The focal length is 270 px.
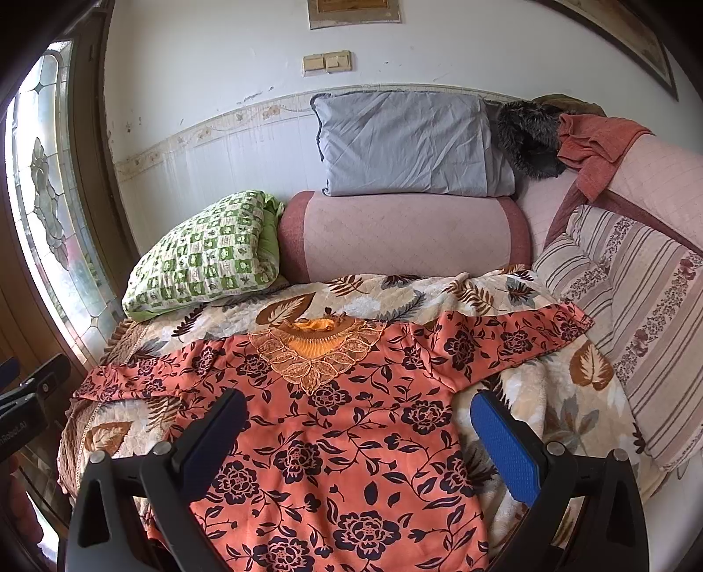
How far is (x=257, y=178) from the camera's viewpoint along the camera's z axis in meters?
0.905

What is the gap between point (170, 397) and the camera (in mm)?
427

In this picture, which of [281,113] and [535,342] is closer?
[535,342]

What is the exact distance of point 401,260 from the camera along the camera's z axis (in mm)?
756

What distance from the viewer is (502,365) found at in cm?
44.0

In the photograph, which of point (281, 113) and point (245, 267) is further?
point (281, 113)

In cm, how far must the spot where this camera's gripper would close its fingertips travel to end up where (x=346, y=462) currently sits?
26.9

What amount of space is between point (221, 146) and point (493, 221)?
3.366 ft

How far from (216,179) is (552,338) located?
1237 mm

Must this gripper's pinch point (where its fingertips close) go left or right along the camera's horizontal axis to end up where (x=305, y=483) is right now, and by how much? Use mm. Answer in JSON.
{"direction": "left", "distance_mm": 69}

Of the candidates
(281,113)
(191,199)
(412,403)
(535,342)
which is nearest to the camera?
(412,403)

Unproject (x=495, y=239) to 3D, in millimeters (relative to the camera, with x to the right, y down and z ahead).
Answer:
(423, -214, 722)

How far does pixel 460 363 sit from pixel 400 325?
0.160 m

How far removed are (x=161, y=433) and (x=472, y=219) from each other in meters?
0.918

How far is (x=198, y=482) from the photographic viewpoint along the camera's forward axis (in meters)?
0.066

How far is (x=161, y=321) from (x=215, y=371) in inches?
13.36

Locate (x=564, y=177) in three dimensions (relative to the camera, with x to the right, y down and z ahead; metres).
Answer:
(0.674, -0.426, 0.601)

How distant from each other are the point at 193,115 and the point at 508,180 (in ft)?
4.059

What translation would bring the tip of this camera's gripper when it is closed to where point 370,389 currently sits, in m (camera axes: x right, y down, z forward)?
(0.022, 0.099, 0.320)

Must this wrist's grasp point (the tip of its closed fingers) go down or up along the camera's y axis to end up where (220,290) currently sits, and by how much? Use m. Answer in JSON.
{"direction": "up", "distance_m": 0.087}

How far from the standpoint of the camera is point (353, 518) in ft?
0.869

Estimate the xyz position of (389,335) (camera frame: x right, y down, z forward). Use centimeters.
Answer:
(6.8, 5.3, 54.9)

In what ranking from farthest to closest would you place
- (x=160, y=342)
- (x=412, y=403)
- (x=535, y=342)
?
(x=160, y=342)
(x=535, y=342)
(x=412, y=403)

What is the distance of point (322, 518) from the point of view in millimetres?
264

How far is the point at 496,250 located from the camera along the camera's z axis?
2.396 feet

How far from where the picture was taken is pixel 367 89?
709 millimetres

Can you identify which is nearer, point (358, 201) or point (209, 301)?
point (209, 301)
